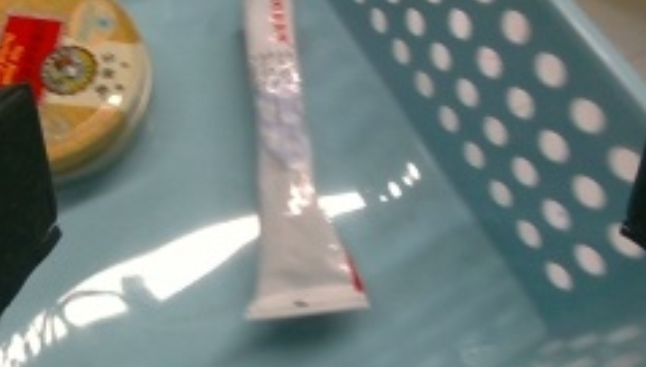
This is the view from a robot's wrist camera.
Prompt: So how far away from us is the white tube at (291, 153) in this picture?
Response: 18.1 cm

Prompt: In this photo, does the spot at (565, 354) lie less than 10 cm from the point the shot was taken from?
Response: no

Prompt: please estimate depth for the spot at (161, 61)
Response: 21.4 cm

